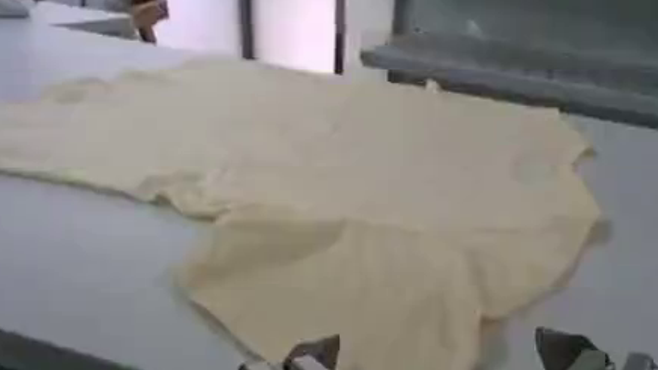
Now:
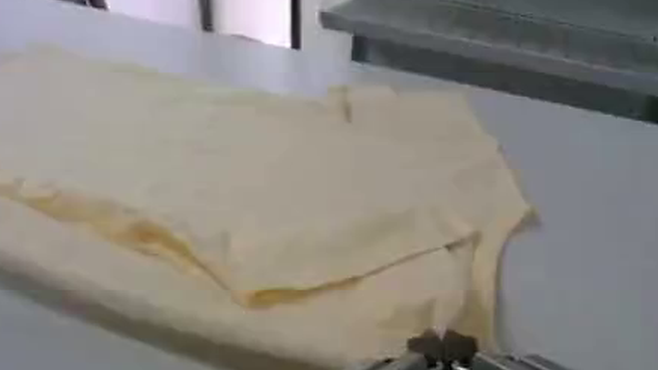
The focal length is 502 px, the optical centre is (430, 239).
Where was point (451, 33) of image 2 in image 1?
[486, 68]
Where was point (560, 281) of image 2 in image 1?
[628, 258]
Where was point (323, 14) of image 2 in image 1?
[363, 53]
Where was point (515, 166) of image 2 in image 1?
[570, 168]
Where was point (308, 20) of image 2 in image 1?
[350, 58]
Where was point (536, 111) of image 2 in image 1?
[581, 125]
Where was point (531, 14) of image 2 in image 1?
[560, 51]
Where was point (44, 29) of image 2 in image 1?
[130, 61]
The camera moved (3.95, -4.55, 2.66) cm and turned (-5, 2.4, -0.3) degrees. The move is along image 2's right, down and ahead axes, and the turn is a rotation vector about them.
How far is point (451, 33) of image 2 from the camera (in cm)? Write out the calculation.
Match in image 1: (486, 68)
Lens distortion: small
Corrected for the turn = (486, 68) rotated by (5, -2.4, 0.3) degrees = (467, 19)
Disparity in x = 467 - 451 = 16 px
Pixels from centre = 467 - 430 = 37 px
Depth = (focal length * move right - pixels from centre * move ahead) / disparity = (502 * 3.95 - 37 * 2.66) / 16 = (1982.9 - 98.42) / 16 = 1884.48 / 16 = 117.8 cm
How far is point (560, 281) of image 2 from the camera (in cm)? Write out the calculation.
Match in image 1: (628, 258)
Lens distortion: small
Corrected for the turn = (628, 258) rotated by (5, -2.4, 0.3) degrees = (604, 215)
Disparity in y = 215 - 281 = -66 px
Pixels from centre = 215 - 239 = -24 px
Depth = (focal length * move down - pixels from centre * move ahead) / disparity = (502 * (-4.55) - (-24) * 2.66) / (-66) = (-2284.1 - (-63.84)) / (-66) = -2220.26 / (-66) = 33.6 cm
